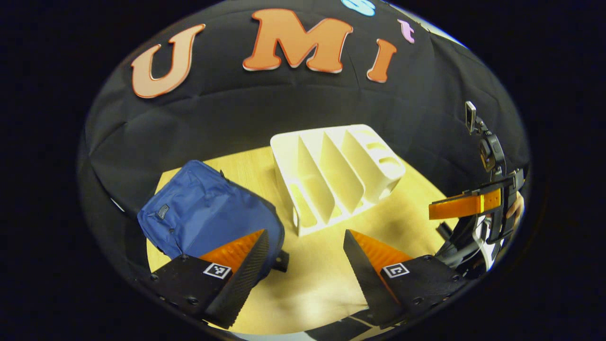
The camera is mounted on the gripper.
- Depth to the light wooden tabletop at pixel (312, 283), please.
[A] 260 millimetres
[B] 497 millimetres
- A
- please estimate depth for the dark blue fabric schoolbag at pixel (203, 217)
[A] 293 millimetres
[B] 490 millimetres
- A
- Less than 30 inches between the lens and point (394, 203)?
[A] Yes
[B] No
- A
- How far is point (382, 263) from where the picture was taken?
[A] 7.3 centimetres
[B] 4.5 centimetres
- A
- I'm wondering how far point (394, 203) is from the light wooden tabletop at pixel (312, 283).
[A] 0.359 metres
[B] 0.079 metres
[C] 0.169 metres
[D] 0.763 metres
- A
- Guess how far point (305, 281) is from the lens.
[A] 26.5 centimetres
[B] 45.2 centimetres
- A
